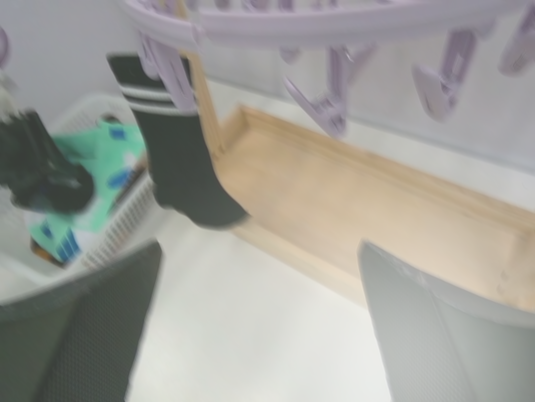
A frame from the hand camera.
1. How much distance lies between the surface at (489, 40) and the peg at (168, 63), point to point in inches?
about 19.5 inches
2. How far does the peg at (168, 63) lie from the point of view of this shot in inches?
about 8.6 inches
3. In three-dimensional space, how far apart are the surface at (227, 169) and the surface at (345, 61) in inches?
about 19.4 inches
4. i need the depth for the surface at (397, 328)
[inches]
about 4.3 inches
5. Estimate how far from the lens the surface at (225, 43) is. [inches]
about 6.1 inches
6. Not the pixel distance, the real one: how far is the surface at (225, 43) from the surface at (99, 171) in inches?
about 18.6 inches
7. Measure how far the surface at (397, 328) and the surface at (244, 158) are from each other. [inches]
about 22.5 inches
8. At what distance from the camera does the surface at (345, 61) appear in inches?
about 6.5 inches
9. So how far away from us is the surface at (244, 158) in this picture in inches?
about 25.8 inches
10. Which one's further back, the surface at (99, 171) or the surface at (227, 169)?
the surface at (227, 169)
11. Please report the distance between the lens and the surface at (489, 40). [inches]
about 18.8 inches
